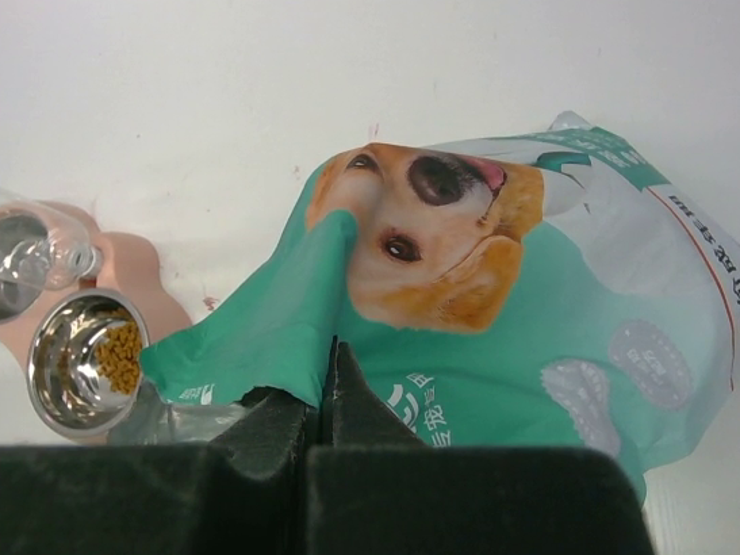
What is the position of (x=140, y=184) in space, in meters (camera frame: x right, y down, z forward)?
(-0.245, -0.099, 0.558)

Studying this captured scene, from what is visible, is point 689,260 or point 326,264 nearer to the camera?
point 326,264

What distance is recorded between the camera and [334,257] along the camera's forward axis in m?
0.16

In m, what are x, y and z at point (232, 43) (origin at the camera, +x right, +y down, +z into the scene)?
(-0.149, -0.252, 0.569)

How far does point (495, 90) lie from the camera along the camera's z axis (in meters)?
0.48

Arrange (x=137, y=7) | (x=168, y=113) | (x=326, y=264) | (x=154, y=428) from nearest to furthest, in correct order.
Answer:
(x=326, y=264) < (x=154, y=428) < (x=168, y=113) < (x=137, y=7)

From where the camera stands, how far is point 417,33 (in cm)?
51.6

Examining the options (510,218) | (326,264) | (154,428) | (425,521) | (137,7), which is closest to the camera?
(425,521)

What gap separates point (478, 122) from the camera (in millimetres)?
480

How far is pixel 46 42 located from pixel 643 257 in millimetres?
710

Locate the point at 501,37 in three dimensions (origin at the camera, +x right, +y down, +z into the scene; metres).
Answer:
(0.121, -0.221, 0.493)

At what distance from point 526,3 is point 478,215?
36.7 centimetres

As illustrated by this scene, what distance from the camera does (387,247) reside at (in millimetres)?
195

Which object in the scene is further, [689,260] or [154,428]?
[154,428]

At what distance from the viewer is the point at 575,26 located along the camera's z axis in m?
0.48

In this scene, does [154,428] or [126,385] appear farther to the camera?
[126,385]

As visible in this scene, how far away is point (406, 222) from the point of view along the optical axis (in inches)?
8.00

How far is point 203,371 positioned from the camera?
0.15m

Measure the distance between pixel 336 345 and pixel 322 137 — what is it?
40.6 centimetres

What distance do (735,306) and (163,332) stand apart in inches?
16.62

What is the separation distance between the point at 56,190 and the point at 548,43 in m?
0.54

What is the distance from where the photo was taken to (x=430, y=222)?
0.21 meters

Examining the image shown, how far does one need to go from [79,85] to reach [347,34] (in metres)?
0.33
